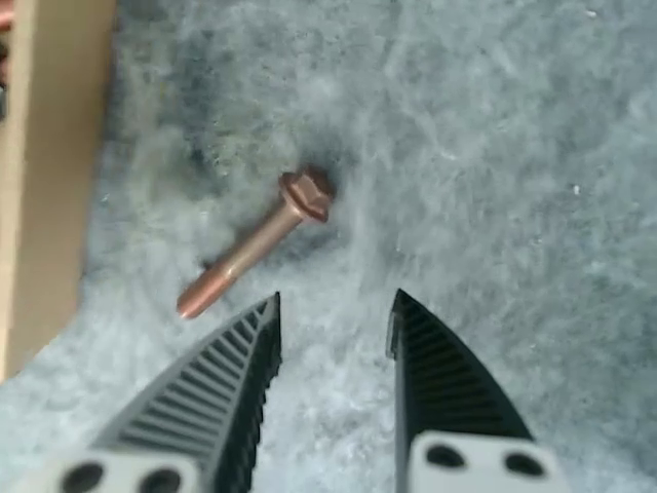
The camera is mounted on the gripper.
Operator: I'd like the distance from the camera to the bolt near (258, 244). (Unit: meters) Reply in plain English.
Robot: The bolt near (258, 244) sits 0.166 meters from the camera.
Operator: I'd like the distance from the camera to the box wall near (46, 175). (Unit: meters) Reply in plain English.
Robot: The box wall near (46, 175) sits 0.137 meters from the camera.
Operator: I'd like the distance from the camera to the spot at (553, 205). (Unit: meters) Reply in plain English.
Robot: The spot at (553, 205) sits 0.150 meters from the camera.
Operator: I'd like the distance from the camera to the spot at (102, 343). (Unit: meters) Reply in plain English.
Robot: The spot at (102, 343) sits 0.197 meters from the camera.
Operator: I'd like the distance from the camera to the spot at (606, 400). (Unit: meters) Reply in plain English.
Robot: The spot at (606, 400) sits 0.173 meters from the camera.
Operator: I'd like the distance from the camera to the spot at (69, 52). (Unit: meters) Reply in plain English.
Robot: The spot at (69, 52) sits 0.129 meters from the camera.
